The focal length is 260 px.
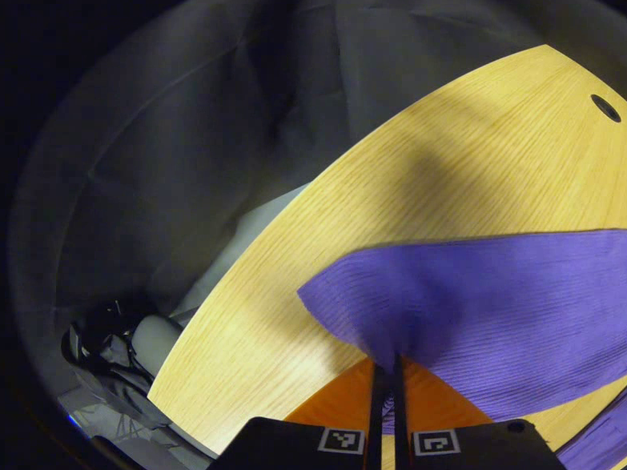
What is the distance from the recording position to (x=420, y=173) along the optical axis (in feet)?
0.501

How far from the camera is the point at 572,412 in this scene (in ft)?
0.232

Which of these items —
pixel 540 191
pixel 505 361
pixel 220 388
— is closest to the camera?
pixel 505 361

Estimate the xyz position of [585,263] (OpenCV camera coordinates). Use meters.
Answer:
(0.194, 0.018, 0.105)

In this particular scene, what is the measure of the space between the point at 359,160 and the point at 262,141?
0.533 m

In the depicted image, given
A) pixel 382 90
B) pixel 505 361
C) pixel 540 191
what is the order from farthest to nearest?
pixel 382 90
pixel 540 191
pixel 505 361

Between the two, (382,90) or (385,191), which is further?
(382,90)

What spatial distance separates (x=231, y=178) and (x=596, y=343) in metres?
0.758

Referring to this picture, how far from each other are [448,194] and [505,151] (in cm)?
7.0

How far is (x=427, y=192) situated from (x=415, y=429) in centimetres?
14.7

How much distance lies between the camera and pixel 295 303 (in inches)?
5.91

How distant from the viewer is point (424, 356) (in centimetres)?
12.1

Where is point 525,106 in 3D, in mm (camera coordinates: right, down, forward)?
(179, -149, 148)

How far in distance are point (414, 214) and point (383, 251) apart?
33 mm

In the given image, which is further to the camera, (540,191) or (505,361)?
(540,191)

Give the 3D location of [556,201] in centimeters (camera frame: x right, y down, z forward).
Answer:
(17.5, -3.6, 12.5)

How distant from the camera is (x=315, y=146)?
756mm

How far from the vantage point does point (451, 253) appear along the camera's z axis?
133 millimetres

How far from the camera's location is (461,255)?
0.131 metres

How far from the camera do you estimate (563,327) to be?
0.326 ft

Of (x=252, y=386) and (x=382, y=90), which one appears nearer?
(x=252, y=386)

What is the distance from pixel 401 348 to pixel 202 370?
0.149m

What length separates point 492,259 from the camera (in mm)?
126
